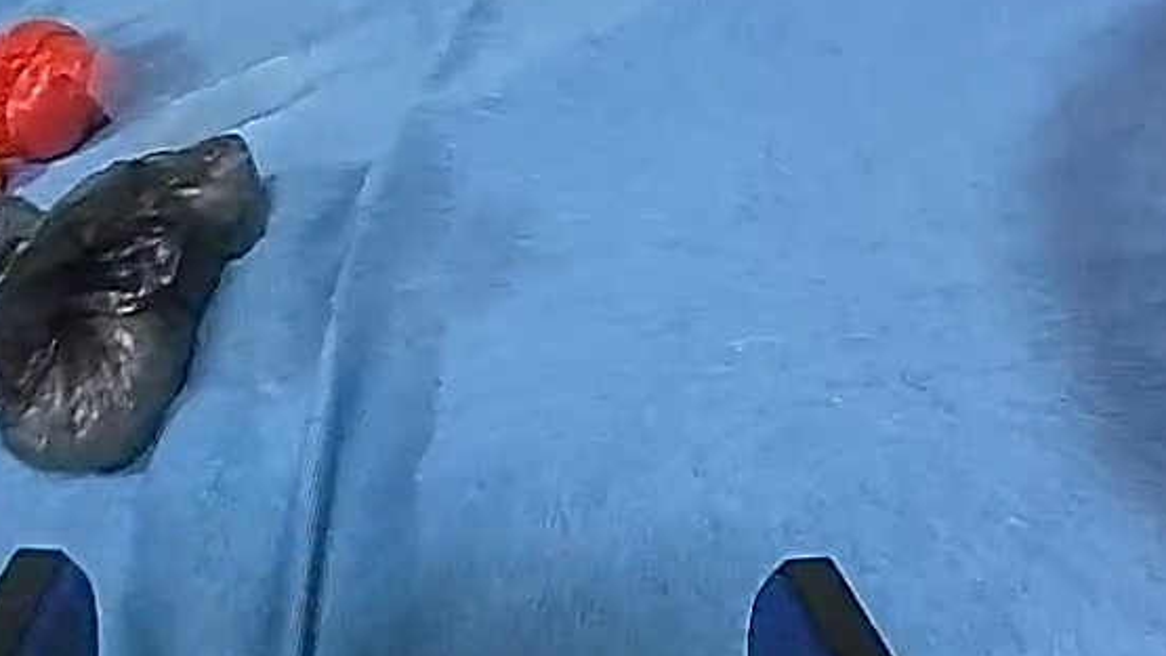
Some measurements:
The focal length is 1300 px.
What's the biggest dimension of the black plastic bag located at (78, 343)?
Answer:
0.118 m.
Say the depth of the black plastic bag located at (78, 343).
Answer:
0.362 m.
